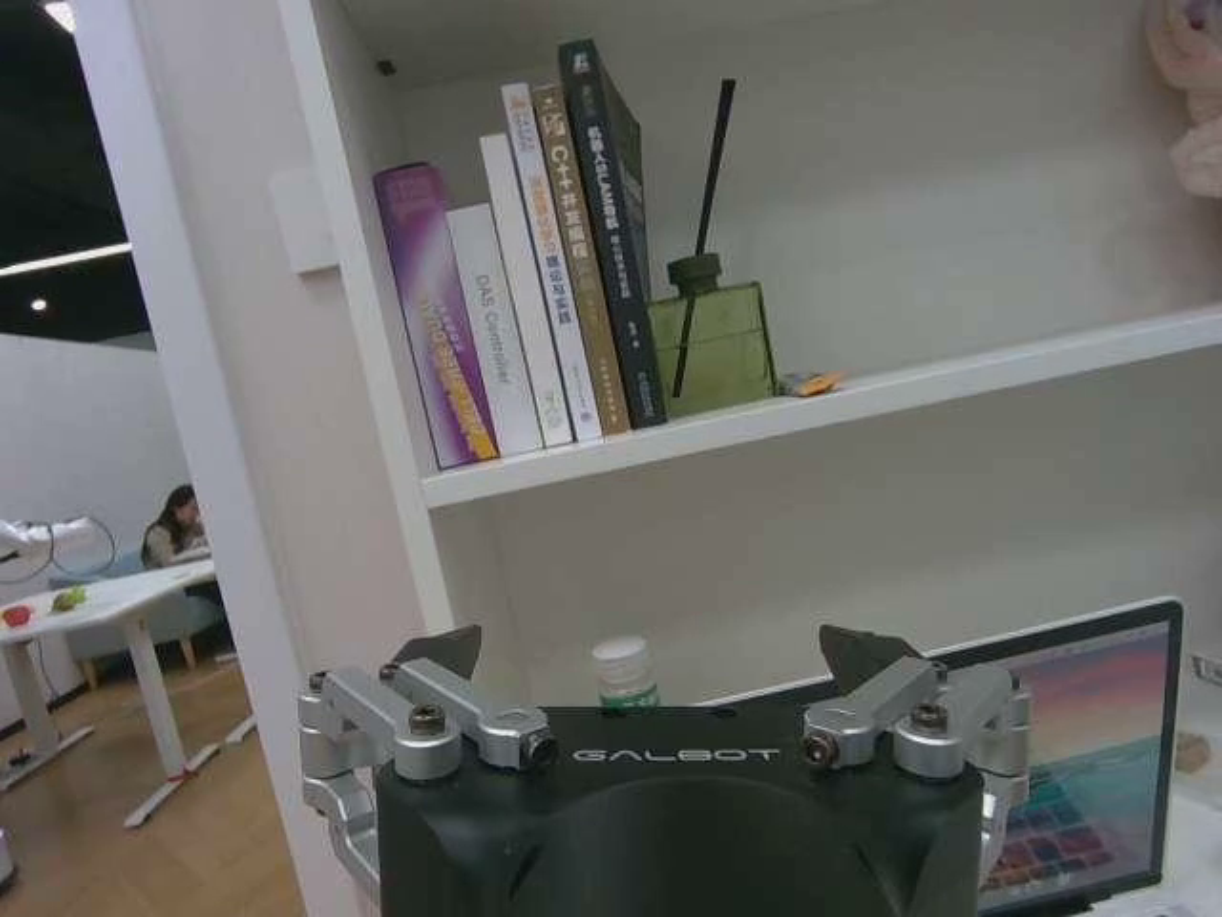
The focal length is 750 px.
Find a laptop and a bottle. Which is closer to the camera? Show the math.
Laptop: pixel (1100, 673), depth ≈ 39.7 cm
Bottle: pixel (621, 658), depth ≈ 50.1 cm
Depths: 39.7 < 50.1
Closer to the camera: laptop
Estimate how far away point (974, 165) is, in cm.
68.7
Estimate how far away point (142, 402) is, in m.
5.120
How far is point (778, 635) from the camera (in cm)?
72.3
